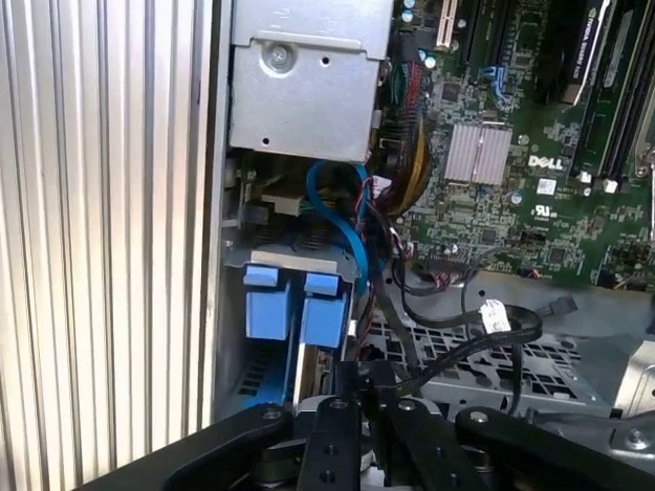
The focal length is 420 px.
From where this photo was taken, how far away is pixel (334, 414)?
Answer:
Approximately 11.0 centimetres
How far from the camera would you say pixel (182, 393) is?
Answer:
Approximately 42.3 centimetres
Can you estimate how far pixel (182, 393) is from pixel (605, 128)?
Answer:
Approximately 43.5 centimetres
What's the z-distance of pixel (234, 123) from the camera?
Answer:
Approximately 18.4 centimetres
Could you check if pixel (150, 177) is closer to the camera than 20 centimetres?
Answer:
No
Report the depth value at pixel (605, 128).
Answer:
Approximately 28.3 centimetres
